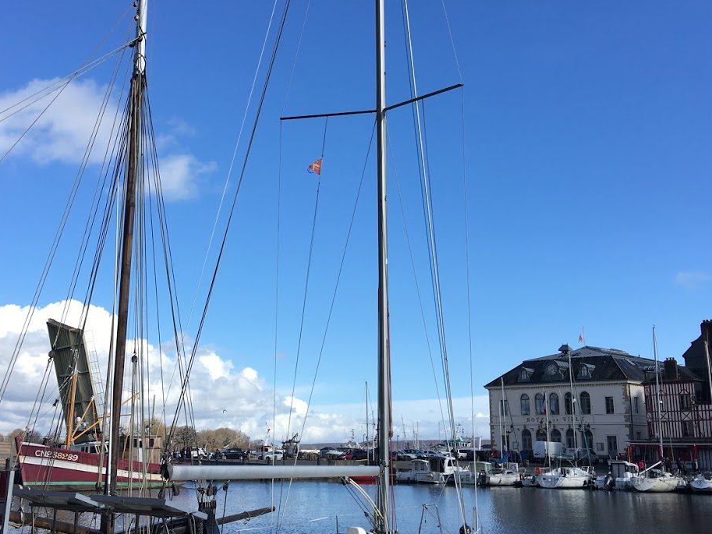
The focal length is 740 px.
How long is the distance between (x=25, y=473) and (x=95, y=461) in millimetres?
5711

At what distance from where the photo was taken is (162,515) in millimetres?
9725

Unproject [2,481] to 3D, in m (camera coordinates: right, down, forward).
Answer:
(-5.20, 3.15, 10.67)

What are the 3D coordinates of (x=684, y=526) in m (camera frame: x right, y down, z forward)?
(19.93, 15.80, 46.63)

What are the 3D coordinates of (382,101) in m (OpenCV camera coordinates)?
(0.67, -4.28, 19.10)

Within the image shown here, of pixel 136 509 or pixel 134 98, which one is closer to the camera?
pixel 136 509

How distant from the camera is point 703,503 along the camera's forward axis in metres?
62.1

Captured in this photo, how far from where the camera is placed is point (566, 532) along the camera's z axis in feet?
143

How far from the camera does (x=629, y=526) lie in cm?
4654

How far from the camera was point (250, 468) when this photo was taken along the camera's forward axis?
43.8ft

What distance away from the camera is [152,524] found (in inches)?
419

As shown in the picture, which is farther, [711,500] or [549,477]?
[549,477]

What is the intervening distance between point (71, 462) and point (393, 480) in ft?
82.9

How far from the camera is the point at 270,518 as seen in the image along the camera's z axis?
50596 mm

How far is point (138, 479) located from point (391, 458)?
106 feet

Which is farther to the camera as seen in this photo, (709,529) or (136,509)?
(709,529)

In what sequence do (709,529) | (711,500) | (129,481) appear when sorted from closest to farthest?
(129,481) < (709,529) < (711,500)

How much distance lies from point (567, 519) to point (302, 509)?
21478 millimetres

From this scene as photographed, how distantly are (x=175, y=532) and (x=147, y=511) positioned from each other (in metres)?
17.9

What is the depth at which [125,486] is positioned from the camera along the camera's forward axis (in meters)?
40.6

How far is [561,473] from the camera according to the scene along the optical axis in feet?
261

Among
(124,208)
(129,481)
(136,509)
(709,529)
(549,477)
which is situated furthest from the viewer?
(549,477)

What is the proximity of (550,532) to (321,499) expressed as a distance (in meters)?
34.5
